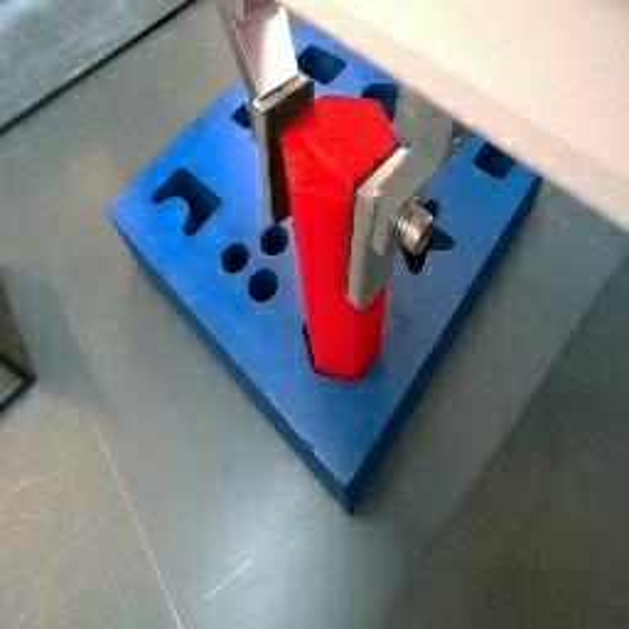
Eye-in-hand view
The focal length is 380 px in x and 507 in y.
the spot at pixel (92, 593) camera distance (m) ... 0.221
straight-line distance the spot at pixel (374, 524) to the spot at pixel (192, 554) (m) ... 0.107
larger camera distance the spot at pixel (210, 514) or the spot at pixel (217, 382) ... spot at pixel (217, 382)
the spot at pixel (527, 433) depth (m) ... 0.213
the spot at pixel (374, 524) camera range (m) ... 0.217
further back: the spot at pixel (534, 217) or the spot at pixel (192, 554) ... spot at pixel (534, 217)
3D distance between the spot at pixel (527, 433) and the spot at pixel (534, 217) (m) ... 0.138
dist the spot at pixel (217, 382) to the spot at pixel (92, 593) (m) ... 0.116
